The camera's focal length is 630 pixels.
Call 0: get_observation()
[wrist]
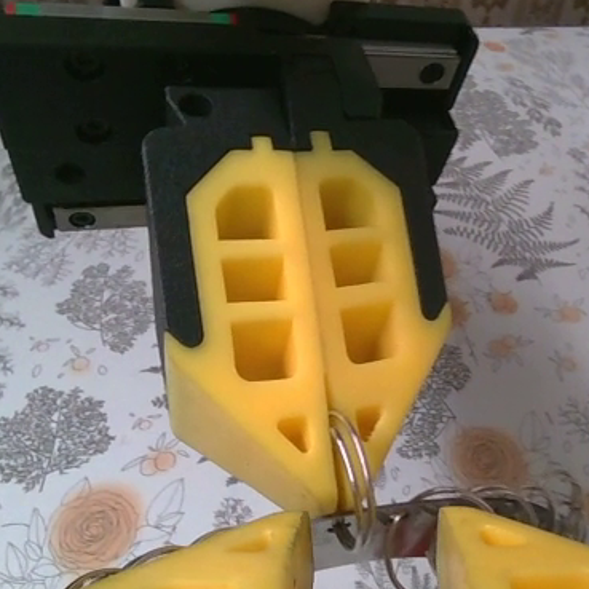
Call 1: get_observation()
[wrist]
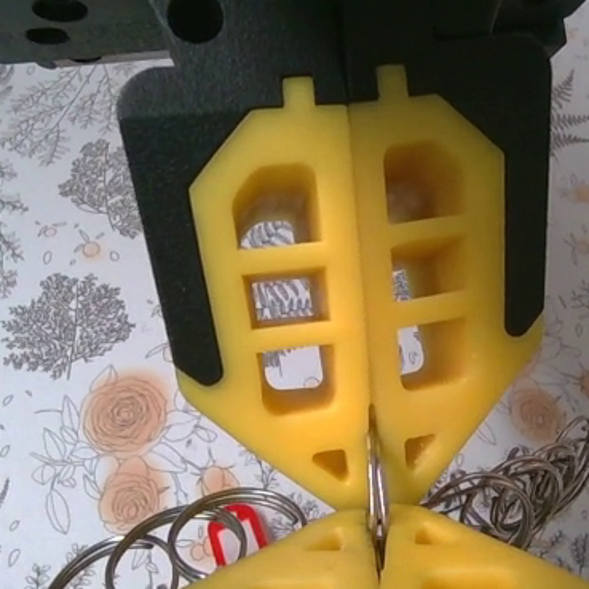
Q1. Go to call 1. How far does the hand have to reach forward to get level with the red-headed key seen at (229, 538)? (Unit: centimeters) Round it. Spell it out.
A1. thirteen centimetres

